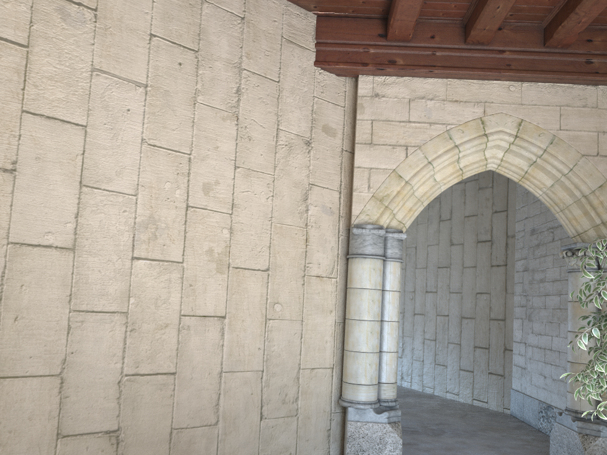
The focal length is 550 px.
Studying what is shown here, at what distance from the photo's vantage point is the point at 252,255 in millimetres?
3709

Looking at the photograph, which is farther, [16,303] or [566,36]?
[566,36]

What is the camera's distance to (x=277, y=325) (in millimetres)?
3801

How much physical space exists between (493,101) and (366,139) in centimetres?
101

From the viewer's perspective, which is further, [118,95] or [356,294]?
[356,294]

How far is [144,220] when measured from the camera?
127 inches

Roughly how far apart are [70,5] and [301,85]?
1644 millimetres

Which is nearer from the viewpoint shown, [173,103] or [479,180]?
[173,103]

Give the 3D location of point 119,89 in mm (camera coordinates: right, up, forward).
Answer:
(-1057, 790, 3188)

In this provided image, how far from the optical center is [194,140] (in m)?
3.48

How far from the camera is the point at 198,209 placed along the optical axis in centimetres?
346

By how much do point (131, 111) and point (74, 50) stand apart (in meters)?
0.43

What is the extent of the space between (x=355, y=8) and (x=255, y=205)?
65.6 inches

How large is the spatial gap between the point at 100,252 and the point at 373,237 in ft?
6.39

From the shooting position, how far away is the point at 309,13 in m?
4.20

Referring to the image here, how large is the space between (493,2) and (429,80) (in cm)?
79

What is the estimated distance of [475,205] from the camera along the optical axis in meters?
7.30

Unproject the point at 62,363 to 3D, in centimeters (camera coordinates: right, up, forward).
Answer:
(-127, -72, 287)

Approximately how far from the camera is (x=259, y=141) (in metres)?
3.82

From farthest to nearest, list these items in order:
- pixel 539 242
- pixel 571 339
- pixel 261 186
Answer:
pixel 539 242 → pixel 571 339 → pixel 261 186

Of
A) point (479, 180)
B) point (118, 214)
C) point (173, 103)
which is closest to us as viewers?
point (118, 214)

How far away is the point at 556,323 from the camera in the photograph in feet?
17.5

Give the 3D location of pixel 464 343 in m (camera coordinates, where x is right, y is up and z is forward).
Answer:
(2.11, -1.52, 7.15)
